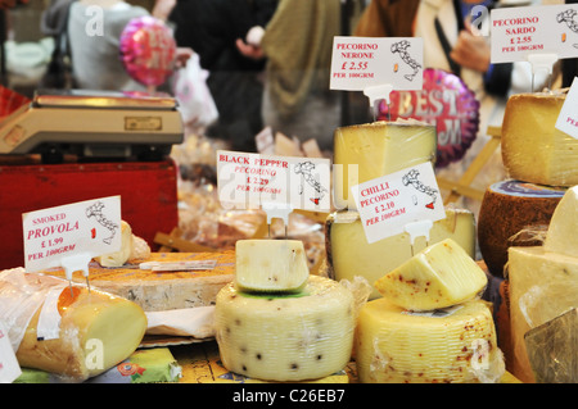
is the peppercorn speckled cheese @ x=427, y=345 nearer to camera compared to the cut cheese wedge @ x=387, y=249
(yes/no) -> Yes
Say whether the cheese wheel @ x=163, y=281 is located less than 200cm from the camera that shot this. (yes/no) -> Yes
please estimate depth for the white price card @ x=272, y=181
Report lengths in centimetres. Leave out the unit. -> 127
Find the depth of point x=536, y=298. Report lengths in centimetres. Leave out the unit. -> 123
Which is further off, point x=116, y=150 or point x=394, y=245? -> point x=116, y=150
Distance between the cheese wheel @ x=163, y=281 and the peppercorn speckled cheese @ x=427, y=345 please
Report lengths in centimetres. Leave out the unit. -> 40
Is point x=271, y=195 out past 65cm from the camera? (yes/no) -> Yes
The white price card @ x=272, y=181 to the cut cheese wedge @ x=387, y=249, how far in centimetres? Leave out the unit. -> 22
